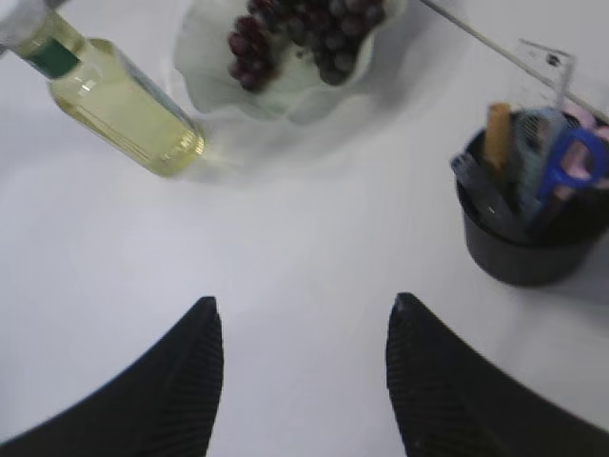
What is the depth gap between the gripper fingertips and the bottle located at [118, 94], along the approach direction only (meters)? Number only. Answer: 0.28
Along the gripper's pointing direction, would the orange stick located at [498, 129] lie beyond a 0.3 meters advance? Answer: no
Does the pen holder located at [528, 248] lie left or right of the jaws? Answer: right
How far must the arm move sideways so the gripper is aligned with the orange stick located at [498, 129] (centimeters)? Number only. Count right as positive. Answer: 11
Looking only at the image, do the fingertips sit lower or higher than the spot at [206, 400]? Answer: higher
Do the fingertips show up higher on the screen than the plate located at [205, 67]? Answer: no
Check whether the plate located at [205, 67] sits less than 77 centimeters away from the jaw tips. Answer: yes
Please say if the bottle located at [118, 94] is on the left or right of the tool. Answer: left
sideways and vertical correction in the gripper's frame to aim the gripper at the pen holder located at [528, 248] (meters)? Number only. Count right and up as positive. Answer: 0.11, -0.04
